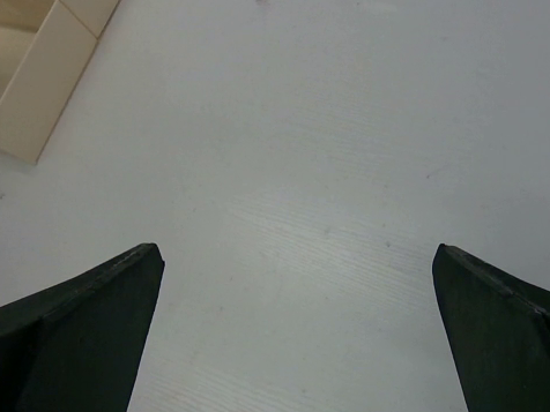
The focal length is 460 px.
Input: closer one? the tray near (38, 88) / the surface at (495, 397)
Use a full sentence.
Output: Measured from the camera, the closer of the tray near (38, 88) and the surface at (495, 397) is the surface at (495, 397).
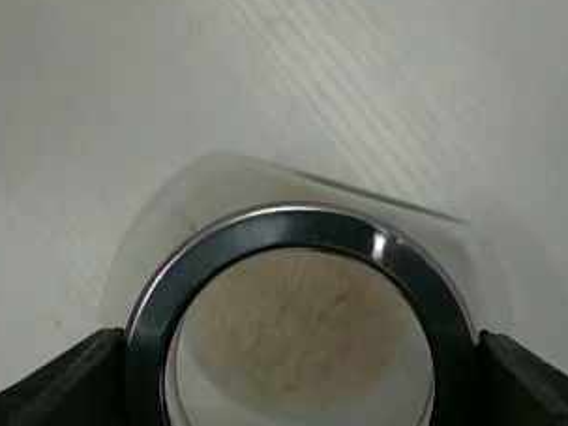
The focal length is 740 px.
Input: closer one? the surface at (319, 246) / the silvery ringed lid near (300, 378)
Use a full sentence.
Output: Measured from the camera, the closer of the surface at (319, 246) and the silvery ringed lid near (300, 378) is the surface at (319, 246).
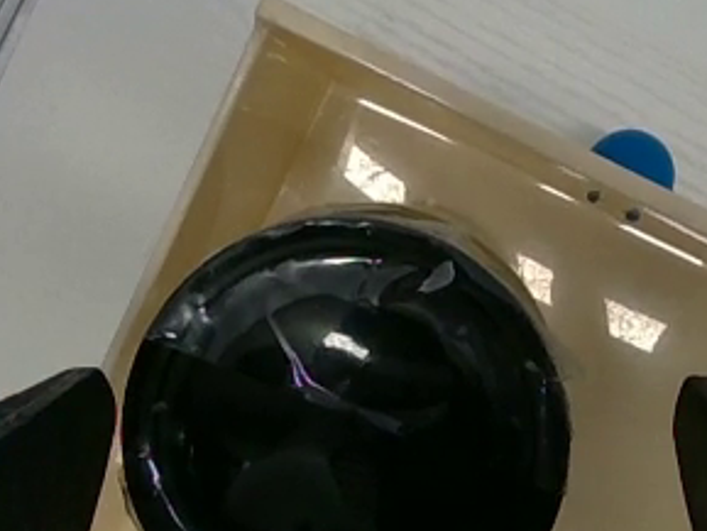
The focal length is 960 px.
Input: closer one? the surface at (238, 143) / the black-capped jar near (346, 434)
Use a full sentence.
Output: Measured from the camera, the closer of the surface at (238, 143) and the black-capped jar near (346, 434) is the black-capped jar near (346, 434).
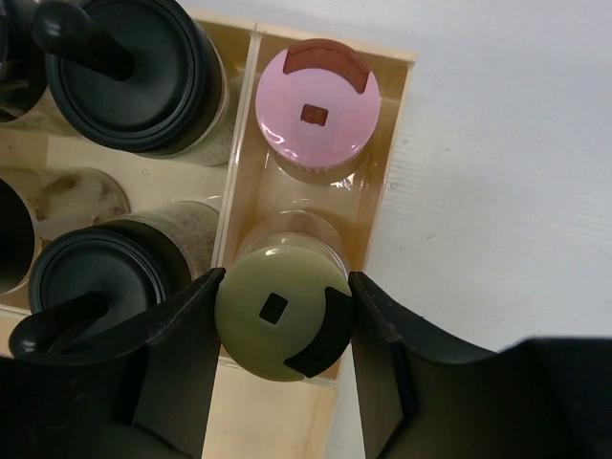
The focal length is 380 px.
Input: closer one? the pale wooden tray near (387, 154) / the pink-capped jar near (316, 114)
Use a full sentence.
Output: Measured from the camera, the closer of the pale wooden tray near (387, 154) and the pink-capped jar near (316, 114) is the pink-capped jar.
